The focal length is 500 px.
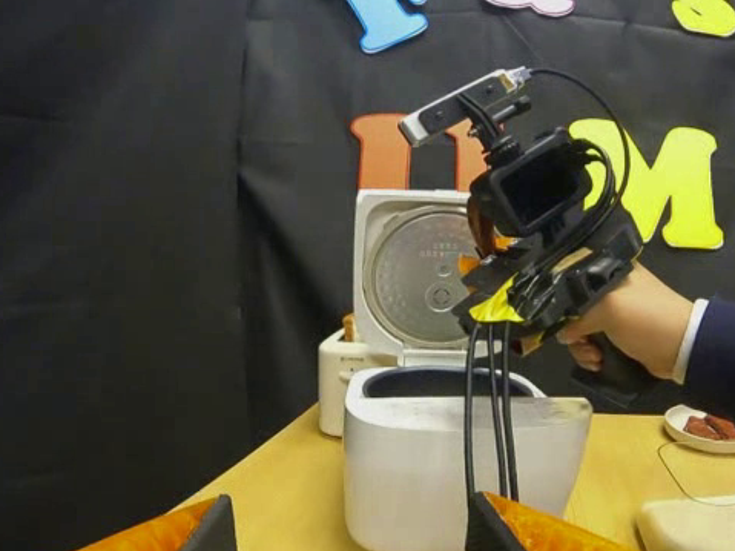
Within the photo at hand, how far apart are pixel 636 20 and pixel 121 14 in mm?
1086

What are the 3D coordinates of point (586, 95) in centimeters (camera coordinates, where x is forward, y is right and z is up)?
(91.4, 47.0, 44.2)

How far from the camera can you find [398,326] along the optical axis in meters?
0.61

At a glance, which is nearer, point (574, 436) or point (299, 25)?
point (574, 436)

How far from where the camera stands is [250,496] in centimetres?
50.6

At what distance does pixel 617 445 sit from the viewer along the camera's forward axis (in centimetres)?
64.9

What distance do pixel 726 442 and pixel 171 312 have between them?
99.5 cm

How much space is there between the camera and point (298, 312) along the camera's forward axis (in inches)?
40.54

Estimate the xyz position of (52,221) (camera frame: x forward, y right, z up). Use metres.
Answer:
(0.657, -0.498, 0.101)

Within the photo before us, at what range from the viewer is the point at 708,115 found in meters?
0.83

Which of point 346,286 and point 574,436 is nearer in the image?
point 574,436

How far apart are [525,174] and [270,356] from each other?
0.86m

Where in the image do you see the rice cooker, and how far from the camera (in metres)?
(402, 471), 0.359 metres

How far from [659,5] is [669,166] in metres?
0.47

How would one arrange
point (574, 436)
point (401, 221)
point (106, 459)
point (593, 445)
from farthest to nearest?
point (106, 459) → point (593, 445) → point (401, 221) → point (574, 436)

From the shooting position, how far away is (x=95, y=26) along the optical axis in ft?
2.17

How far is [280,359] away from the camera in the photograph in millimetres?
1045

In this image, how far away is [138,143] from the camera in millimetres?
788
